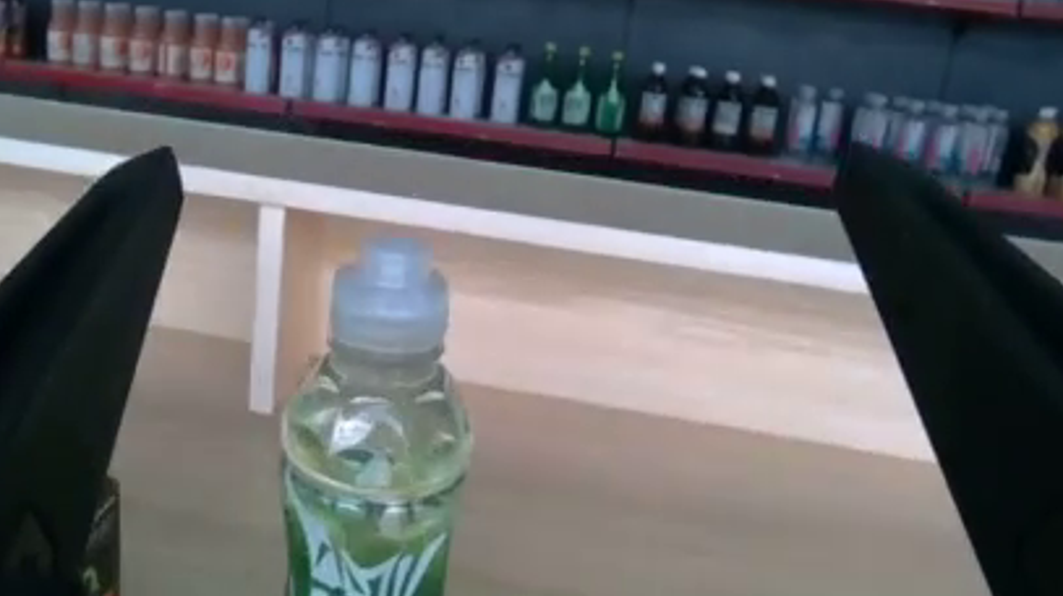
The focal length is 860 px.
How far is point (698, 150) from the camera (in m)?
1.927
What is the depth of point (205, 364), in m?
0.647
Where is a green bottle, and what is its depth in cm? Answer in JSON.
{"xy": [372, 443], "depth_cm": 24.4}
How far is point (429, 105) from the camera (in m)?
2.084
